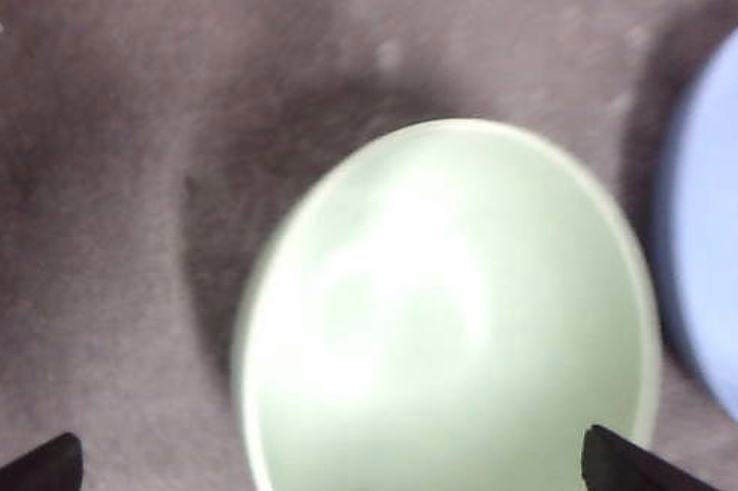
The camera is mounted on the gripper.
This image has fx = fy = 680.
Need to know: does aligning with the green bowl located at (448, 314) require a leftward move of the jaws?
1: No
2: Yes
1
With 400 millimetres more along my pointing direction, would I still be short of the blue plate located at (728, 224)?
1: Yes
2: No
2
The blue plate, left of the hand or right of it?
1: left
2: right
2
Quick check: fingertips to the green bowl, along the approach axis, how far?
1: 243 millimetres
2: 121 millimetres
2
